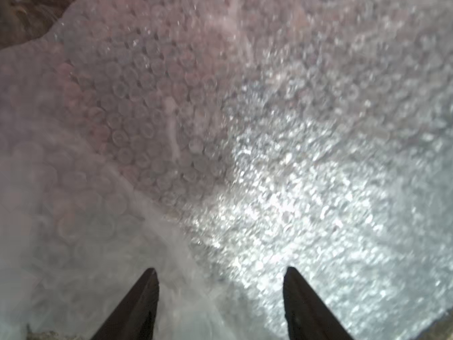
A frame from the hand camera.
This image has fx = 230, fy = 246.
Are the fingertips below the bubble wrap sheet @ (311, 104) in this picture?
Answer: Yes.
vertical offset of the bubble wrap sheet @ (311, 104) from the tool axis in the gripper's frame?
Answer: Move 48 millimeters up.
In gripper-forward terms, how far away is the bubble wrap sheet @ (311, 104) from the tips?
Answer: Around 77 millimeters forward.
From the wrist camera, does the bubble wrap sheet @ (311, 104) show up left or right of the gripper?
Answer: Right.
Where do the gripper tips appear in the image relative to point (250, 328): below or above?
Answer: In the image, the gripper tips are above point (250, 328).
